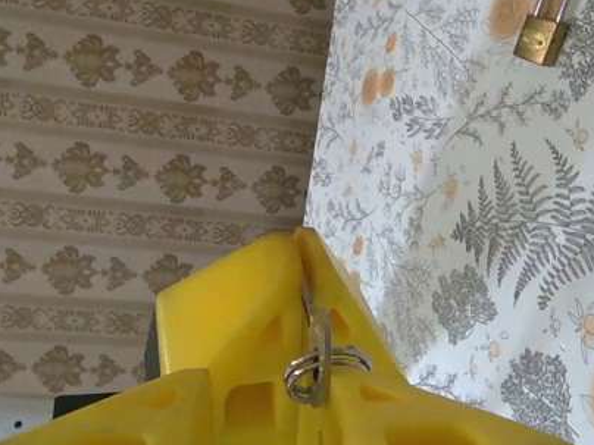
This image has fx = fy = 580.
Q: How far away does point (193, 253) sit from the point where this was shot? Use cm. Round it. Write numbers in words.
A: Eighty-one centimetres.
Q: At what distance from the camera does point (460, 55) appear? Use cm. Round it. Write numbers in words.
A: Forty-four centimetres.
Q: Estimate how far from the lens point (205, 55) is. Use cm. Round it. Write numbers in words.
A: Seventy-five centimetres.
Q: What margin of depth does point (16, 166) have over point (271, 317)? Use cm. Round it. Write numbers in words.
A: Sixty-one centimetres.
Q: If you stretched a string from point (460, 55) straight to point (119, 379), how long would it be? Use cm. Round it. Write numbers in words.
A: Sixty-four centimetres.
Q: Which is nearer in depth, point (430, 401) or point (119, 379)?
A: Point (430, 401).
